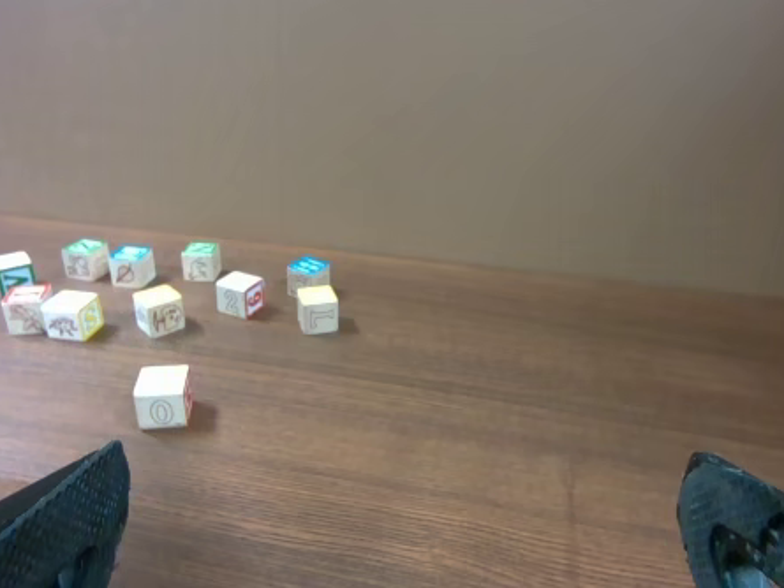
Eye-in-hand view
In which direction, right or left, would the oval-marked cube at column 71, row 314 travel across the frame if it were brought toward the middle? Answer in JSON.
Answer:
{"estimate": "right"}
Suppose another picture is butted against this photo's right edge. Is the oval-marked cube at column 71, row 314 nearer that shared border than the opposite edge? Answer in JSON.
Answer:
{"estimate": "no"}
